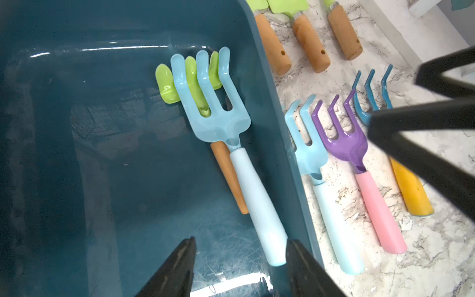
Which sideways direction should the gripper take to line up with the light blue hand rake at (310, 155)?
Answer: right
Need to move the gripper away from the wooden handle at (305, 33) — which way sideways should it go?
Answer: left
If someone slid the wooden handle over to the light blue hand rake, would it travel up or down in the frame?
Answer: down
